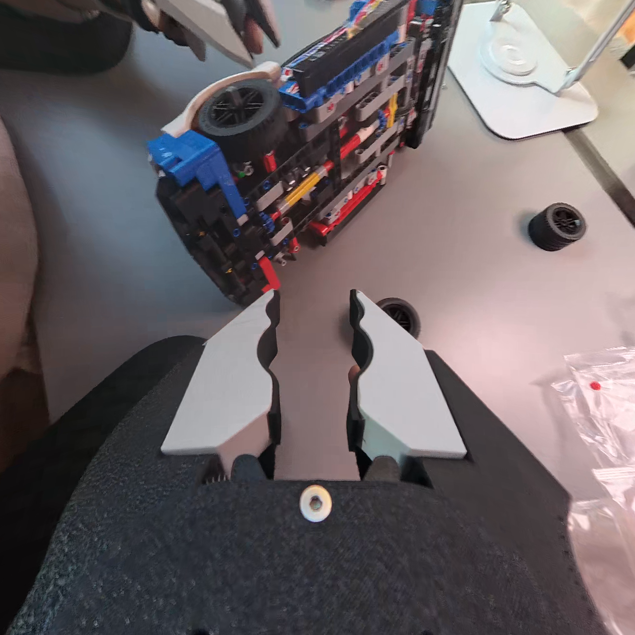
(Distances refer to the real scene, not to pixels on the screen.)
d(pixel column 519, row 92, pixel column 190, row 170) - 43.4 cm.
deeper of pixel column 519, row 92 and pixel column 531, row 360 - Pixel column 519, row 92.
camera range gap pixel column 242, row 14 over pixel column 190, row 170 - 7.5 cm.
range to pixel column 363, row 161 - 21.7 cm.
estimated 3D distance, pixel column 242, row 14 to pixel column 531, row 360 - 35.7 cm.
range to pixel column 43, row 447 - 16.9 cm.
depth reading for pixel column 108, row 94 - 26.9 cm.
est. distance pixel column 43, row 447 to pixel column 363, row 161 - 30.2 cm.
